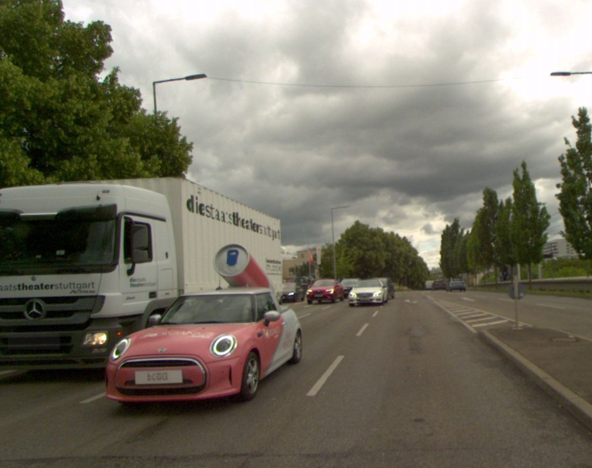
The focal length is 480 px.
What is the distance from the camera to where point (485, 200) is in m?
45.8

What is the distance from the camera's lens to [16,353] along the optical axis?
8395mm

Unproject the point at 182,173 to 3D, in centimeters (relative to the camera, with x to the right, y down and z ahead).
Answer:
(-410, -229, 2034)

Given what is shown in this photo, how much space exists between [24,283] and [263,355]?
416cm

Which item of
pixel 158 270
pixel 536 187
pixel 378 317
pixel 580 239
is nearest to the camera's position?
pixel 158 270

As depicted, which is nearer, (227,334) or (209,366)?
(209,366)

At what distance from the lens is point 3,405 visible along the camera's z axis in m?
7.76

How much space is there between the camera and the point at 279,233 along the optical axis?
17631mm

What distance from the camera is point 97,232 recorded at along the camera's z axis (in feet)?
34.8

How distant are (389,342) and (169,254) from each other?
5.21 m

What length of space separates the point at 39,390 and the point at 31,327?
1078 millimetres

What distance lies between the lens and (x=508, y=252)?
38.3 metres

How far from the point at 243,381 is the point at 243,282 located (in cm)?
228

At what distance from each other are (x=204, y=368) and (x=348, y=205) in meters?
58.2

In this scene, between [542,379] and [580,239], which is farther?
[580,239]

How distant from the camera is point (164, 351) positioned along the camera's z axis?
6.09 meters

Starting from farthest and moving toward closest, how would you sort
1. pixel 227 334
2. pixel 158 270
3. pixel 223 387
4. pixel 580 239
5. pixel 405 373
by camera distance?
pixel 580 239, pixel 158 270, pixel 405 373, pixel 227 334, pixel 223 387

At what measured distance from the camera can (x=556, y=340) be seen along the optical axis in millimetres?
8900

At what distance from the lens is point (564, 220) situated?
24361 mm

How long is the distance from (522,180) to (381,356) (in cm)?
3060

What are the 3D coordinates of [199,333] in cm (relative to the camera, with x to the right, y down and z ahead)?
(-119, 134, 668)

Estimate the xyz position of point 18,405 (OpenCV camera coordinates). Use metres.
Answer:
(-3.83, 2.49, 7.71)

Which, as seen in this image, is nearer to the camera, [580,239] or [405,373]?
[405,373]
